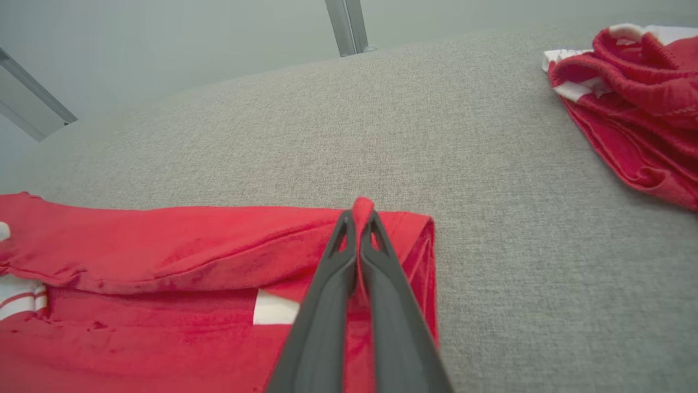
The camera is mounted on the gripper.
> Order pixel (395, 186) and pixel (449, 323) by distance to the camera: which is closest?
pixel (449, 323)
> If I'm looking through this camera, how far away is pixel (591, 363), in cm? Digits only.
10.4
> Pixel (636, 352) and pixel (395, 186): distance, in cm? Digits only.
13.3
